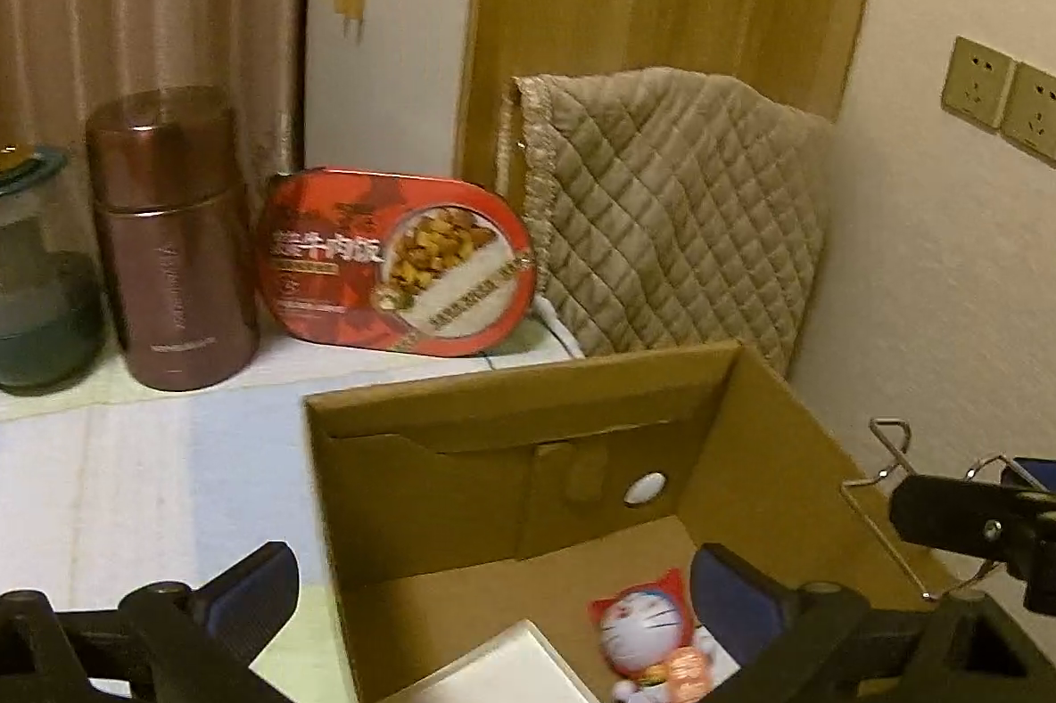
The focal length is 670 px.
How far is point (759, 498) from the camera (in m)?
0.316
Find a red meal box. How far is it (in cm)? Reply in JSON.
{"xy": [362, 259], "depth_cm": 46.6}
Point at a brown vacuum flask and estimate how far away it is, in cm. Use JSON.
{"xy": [169, 192], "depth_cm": 36.2}
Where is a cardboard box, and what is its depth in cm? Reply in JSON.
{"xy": [471, 497], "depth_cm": 31.2}
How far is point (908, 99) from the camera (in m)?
0.615
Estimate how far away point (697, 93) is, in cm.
56.2
